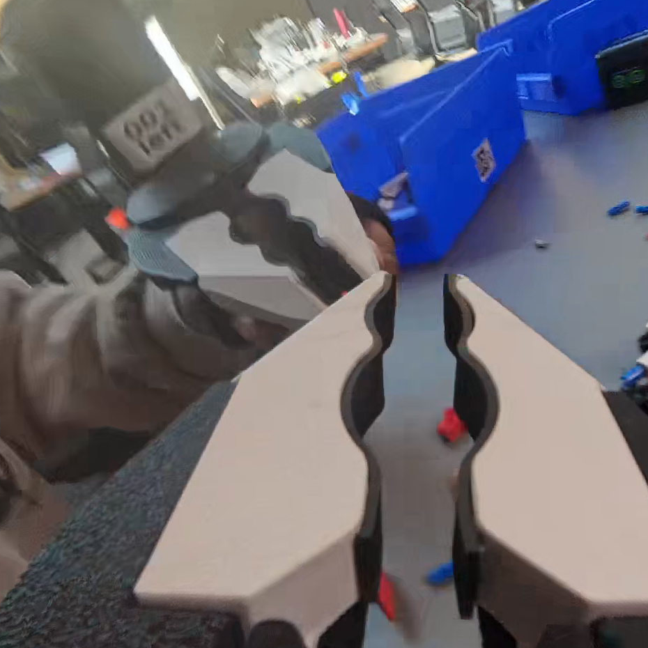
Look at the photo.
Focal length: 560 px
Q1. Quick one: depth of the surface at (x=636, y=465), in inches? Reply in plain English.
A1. The surface at (x=636, y=465) sits 2.9 inches from the camera.

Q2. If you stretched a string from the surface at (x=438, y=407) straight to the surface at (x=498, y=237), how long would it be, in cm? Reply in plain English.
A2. In the real scene, the surface at (x=438, y=407) and the surface at (x=498, y=237) are separated by 19.4 centimetres, point to point.

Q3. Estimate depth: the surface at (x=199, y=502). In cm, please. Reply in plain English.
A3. The camera sees the surface at (x=199, y=502) at a depth of 7.8 centimetres.

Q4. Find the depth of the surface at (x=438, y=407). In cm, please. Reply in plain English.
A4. From the lens, the surface at (x=438, y=407) is about 29.5 centimetres away.

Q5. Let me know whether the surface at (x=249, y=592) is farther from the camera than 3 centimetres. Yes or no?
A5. Yes

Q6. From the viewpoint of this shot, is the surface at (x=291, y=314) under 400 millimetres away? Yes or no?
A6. Yes

